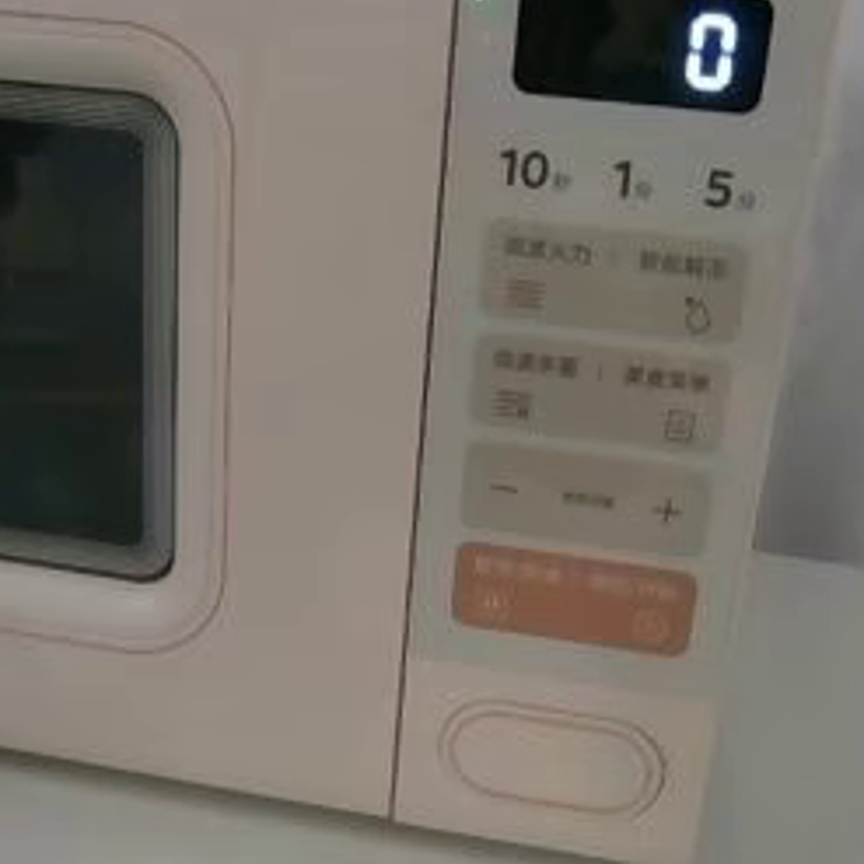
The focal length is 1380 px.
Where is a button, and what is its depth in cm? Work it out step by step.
Position in the image: (550, 757)
Edge pixels: (441, 740), (662, 774)
Span in pixels = √((662 - 441)² + (774 - 740)²) = 224 px
Real span ≈ 5.7 cm
Depth = focal length × real span / span in pixels = 1380 × 5.7 / 224 = 35.1 cm
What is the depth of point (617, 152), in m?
0.29
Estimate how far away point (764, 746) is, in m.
0.45
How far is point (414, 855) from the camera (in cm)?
38.1
